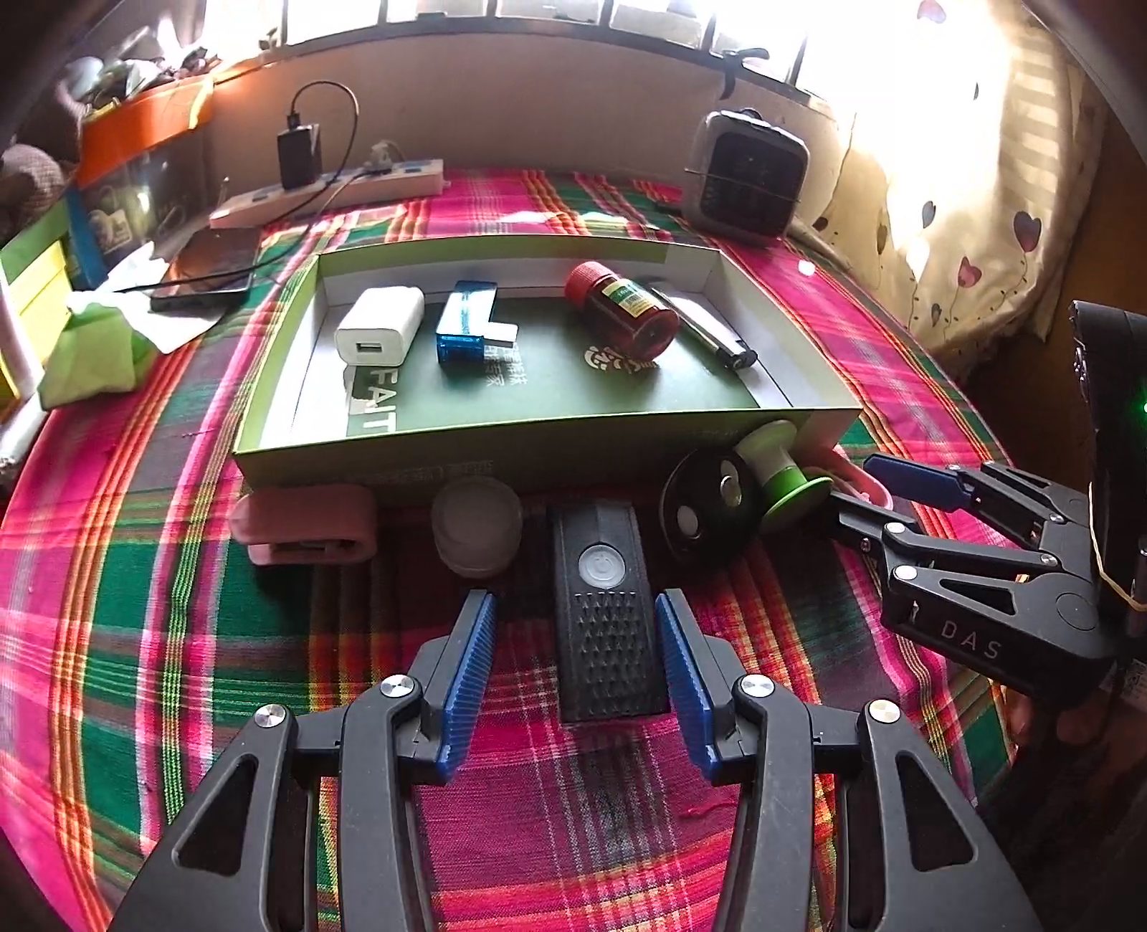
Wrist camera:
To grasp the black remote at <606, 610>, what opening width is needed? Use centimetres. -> 2.6cm
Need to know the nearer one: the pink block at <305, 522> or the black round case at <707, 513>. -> The pink block
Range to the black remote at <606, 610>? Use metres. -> 0.111m
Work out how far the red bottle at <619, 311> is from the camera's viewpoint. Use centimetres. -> 18.9cm
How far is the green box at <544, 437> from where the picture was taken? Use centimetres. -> 13.0cm
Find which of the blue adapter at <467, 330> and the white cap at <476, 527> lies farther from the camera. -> The blue adapter
